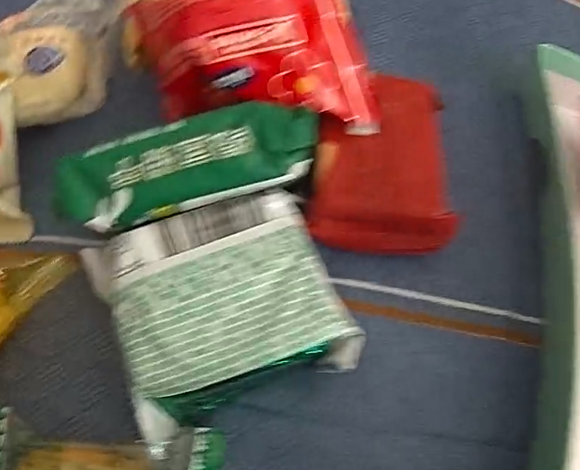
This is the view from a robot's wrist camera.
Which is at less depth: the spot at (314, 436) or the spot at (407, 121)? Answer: spot at (314, 436)
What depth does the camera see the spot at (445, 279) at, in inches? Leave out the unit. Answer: 6.0
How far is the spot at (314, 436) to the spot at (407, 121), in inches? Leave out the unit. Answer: 4.2
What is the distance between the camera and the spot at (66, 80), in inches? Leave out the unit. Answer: 5.9
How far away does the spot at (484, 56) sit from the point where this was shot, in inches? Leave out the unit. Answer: 8.0
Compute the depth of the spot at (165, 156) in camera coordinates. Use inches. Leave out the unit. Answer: 4.9
